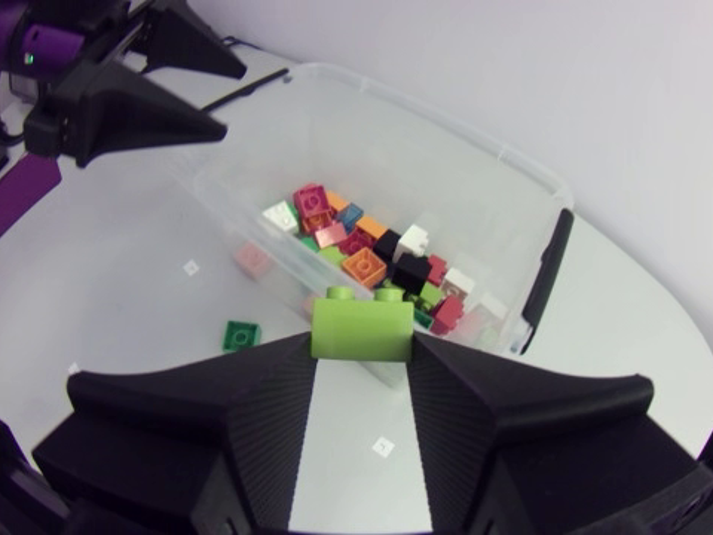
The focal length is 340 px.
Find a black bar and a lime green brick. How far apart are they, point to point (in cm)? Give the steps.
Black bar: pixel (547, 275), depth ~ 17.3 cm
Lime green brick: pixel (363, 323), depth ~ 10.2 cm
Difference in the image plane ~ 10.5 cm
Depth difference = 17.3 - 10.2 = 7.1 cm
Straight-line distance = sqrt(difference in the image plane**2 + depth difference**2) = sqrt(10.5**2 + 7.1**2) = 12.7 cm
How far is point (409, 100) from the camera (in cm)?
27.5
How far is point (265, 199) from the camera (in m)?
0.360
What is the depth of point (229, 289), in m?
0.346
